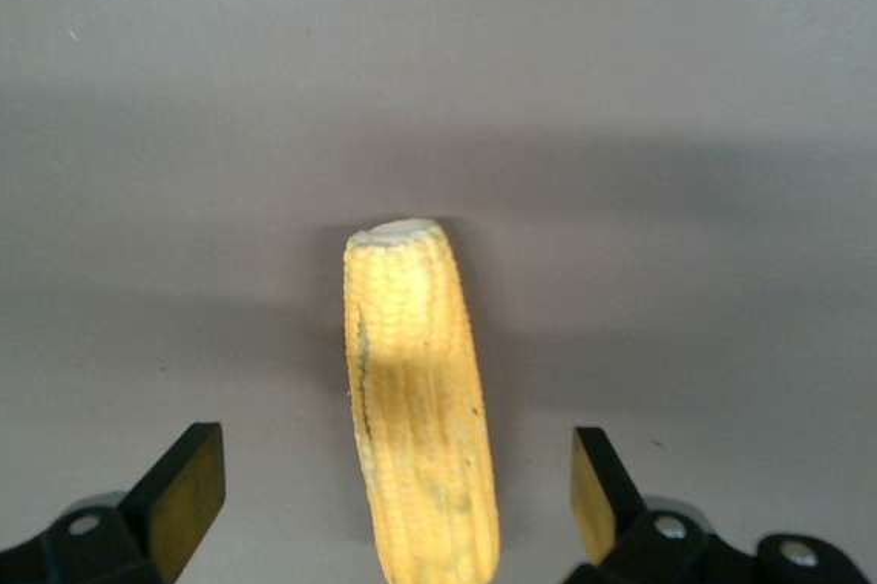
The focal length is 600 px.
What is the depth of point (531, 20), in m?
0.207
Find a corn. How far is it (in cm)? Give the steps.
Location: (416, 391)
Opposite edges: (352, 417), (481, 399)
Size in pixels = √((481 - 352)² + (417 - 399)²) = 130 px
Physical size ≈ 4.7 cm
Distance from the camera = focal length × physical size / size in pixels = 600 × 4.7 / 130 = 21.7 cm
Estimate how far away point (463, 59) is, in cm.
21.1
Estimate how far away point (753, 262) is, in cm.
23.1
